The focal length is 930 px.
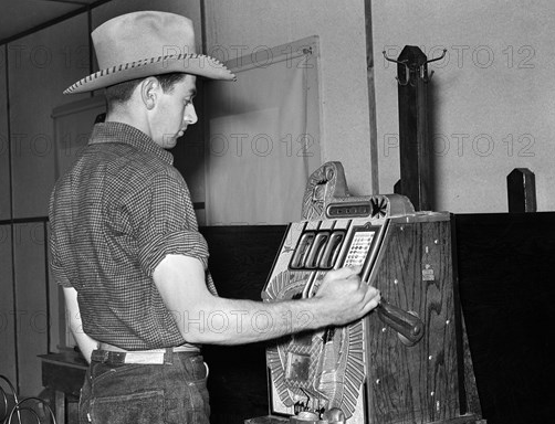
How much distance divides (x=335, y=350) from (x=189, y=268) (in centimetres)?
54

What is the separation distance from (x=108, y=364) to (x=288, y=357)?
1.72 ft

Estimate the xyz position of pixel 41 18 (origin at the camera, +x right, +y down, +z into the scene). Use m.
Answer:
(-1.55, -1.28, 6.10)

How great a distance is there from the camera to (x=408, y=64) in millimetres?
2565

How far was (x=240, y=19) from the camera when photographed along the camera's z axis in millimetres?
4584

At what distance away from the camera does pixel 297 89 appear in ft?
13.9

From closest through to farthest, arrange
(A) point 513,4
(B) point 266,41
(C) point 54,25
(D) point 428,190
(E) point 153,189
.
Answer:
(E) point 153,189
(D) point 428,190
(A) point 513,4
(B) point 266,41
(C) point 54,25

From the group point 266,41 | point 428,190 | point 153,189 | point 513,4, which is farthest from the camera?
point 266,41

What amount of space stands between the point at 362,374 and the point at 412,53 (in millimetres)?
902

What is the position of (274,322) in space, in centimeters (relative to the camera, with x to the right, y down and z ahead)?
(-1, 25, 208)

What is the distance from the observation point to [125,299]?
210cm

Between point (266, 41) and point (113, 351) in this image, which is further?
point (266, 41)

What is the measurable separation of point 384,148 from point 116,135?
6.02ft

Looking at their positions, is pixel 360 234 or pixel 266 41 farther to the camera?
pixel 266 41

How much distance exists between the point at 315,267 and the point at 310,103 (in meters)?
1.88

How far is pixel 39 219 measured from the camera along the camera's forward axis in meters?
6.40

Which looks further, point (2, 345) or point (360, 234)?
point (2, 345)

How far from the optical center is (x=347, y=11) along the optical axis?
399 cm

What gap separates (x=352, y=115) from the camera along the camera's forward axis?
3.98m

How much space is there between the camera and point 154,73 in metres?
2.22

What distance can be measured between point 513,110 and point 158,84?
1732 mm

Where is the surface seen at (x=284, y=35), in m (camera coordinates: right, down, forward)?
(0.03, -0.82, 4.32)

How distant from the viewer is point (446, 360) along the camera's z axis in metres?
2.45
